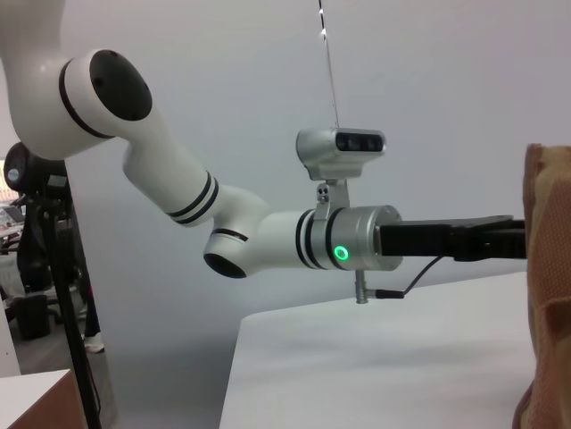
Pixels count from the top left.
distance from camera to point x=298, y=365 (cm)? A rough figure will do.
I'd estimate 60 centimetres.
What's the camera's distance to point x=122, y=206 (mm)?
812 millimetres or so.
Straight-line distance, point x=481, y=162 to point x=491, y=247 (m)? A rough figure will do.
They're about 0.40 metres apart.
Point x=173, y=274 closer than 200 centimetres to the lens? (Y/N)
Y
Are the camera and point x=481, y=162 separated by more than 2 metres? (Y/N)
N
